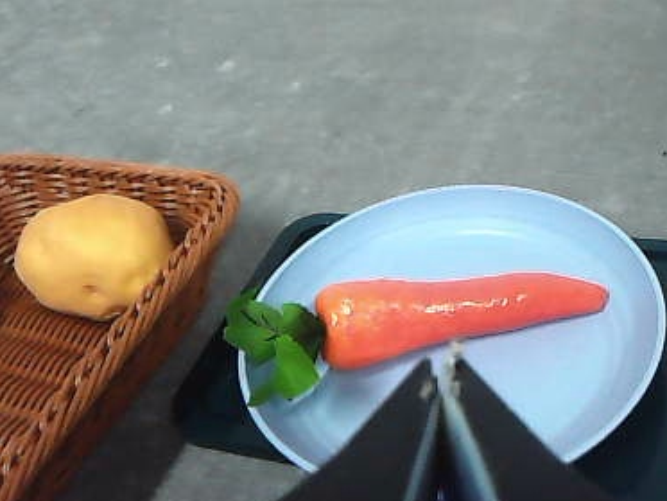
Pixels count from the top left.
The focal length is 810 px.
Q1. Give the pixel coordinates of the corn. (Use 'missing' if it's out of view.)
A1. missing

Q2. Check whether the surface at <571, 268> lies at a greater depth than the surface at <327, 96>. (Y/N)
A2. N

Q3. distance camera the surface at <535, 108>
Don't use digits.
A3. fifty-four centimetres

